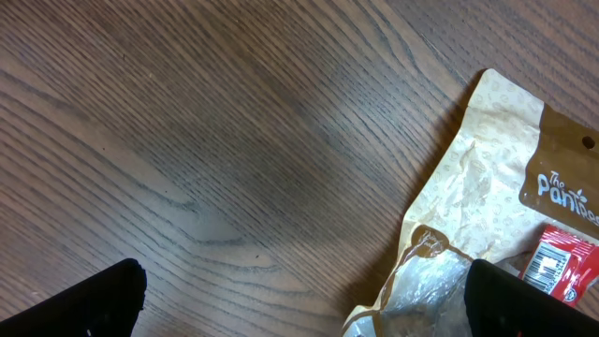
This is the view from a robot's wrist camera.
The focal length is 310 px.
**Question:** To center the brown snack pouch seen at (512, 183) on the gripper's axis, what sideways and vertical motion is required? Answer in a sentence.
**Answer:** The in-plane displacement from the gripper axis to the brown snack pouch seen at (512, 183) amounts to 137 millimeters right and 21 millimeters down.

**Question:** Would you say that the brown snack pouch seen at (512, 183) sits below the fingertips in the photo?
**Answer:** No.

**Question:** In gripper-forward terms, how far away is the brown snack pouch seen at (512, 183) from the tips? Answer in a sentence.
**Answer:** In the pointing direction, the distance still to close between the jaws and the brown snack pouch seen at (512, 183) is 100 millimeters.

